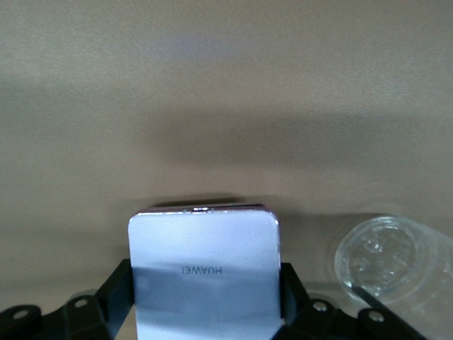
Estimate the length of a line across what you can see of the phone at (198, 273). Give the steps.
Physical span: about 7.1 cm
Edges: (132, 276), (279, 271)
Apparent span = sqrt((279 - 132)^2 + (276 - 271)^2) = 147 px
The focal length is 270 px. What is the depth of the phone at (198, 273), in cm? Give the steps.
Distance = focal length * physical span / apparent span = 270 * 7.1 / 147 = 13.0 cm
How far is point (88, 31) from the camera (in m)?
0.134
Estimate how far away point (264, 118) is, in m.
0.150
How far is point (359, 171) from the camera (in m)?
0.161
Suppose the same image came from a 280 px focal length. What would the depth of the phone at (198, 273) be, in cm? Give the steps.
Distance = focal length * physical span / apparent span = 280 * 7.1 / 147 = 13.5 cm
